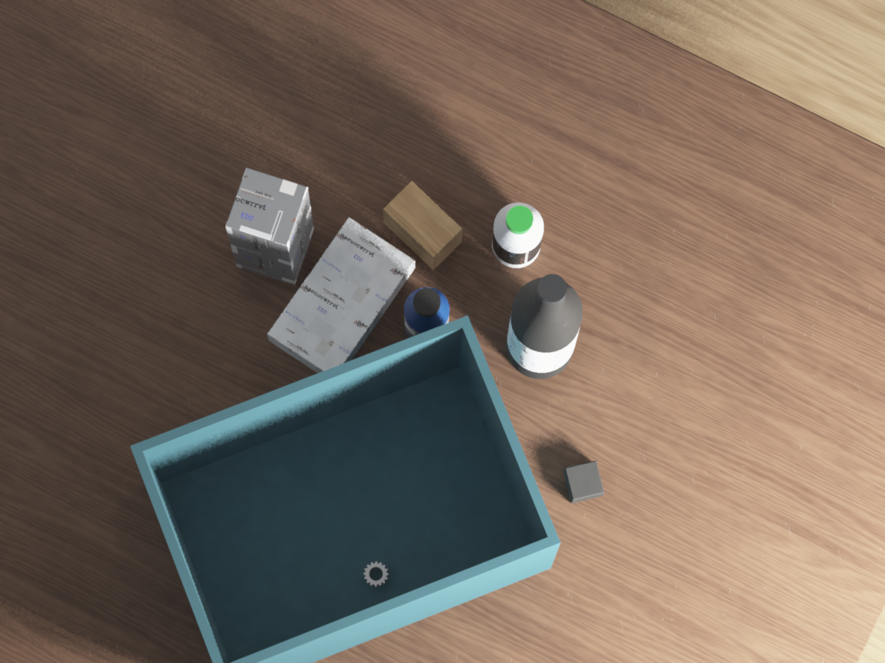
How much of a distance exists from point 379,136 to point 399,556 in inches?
19.19

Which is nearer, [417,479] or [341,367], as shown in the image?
[341,367]

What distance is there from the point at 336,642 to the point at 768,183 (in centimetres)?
73.7

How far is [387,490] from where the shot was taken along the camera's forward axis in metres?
3.148

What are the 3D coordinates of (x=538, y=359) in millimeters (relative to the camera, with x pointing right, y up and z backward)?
(105, -30, -3067)

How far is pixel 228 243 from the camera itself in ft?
10.524

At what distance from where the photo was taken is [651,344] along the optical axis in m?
3.188

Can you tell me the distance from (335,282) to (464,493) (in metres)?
0.278

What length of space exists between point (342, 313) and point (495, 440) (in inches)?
9.03

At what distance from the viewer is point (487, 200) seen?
3.221m

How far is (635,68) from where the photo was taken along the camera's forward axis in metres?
3.255

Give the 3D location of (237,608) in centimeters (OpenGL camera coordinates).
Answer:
(-22.8, -30.8, -311.9)

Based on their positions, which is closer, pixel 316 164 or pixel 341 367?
pixel 341 367

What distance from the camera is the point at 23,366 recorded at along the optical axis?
10.421ft

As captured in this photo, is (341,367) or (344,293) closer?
(341,367)

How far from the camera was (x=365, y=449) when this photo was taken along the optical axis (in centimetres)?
315.7

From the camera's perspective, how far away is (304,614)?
311.9cm
